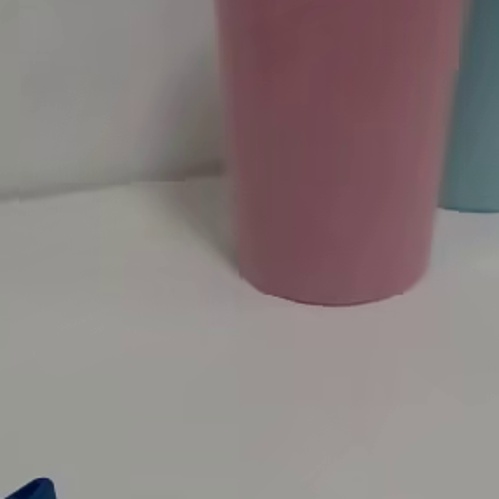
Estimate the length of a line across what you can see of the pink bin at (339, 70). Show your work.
Physical size ≈ 13.9 cm
Edges: (226, 105), (450, 110)
Size in pixels = √((450 − 226)² + (110 − 105)²) = 224 px
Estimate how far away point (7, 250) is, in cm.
51.8
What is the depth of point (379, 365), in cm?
41.3
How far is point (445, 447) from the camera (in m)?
0.35
